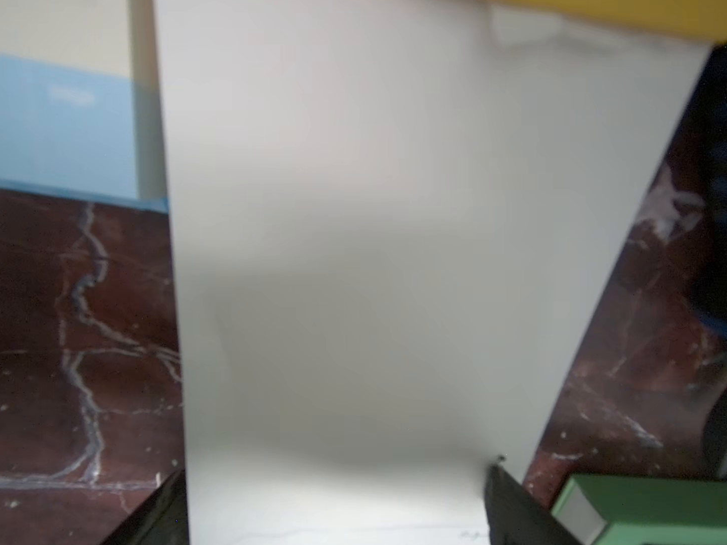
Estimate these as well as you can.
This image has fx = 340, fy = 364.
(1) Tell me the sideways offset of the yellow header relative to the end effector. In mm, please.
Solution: The off-center distance of the yellow header from the gripper centerline is 62 mm right.
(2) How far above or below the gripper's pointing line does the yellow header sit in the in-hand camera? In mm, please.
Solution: From the hand camera's perspective, the yellow header is offset from the gripper centerline by 100 mm up.
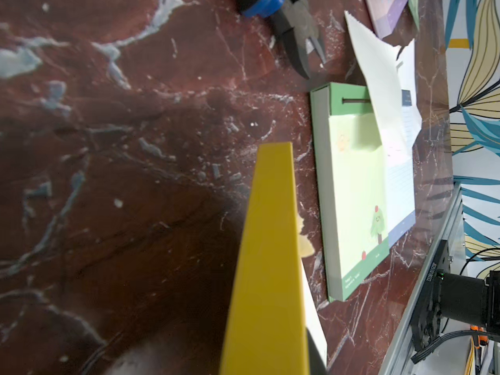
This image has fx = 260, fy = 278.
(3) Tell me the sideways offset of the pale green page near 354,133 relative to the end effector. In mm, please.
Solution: The off-center distance of the pale green page near 354,133 from the gripper centerline is 61 mm right.
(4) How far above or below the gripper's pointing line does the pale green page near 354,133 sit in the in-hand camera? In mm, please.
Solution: From the hand camera's perspective, the pale green page near 354,133 is offset from the gripper centerline by 32 mm up.
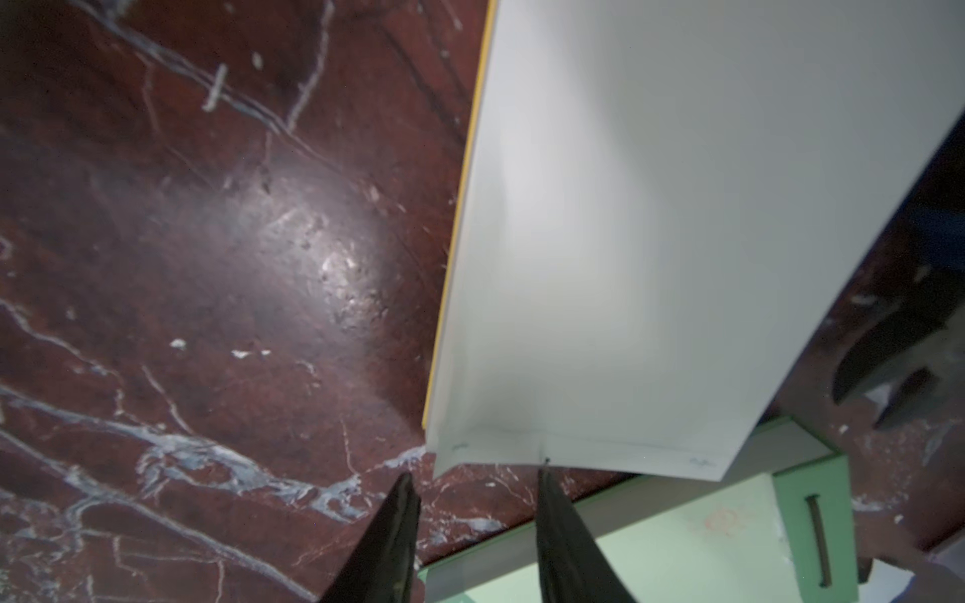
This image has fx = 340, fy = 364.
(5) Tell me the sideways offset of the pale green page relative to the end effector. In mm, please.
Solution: The off-center distance of the pale green page from the gripper centerline is 82 mm right.
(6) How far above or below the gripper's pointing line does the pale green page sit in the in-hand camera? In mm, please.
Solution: From the hand camera's perspective, the pale green page is offset from the gripper centerline by 40 mm down.
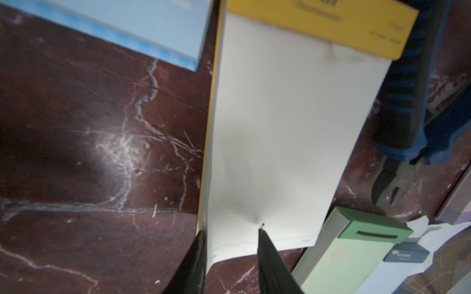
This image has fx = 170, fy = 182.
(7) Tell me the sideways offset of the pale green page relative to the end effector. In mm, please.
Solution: The off-center distance of the pale green page from the gripper centerline is 109 mm right.
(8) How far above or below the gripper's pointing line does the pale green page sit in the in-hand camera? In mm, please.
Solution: From the hand camera's perspective, the pale green page is offset from the gripper centerline by 69 mm down.
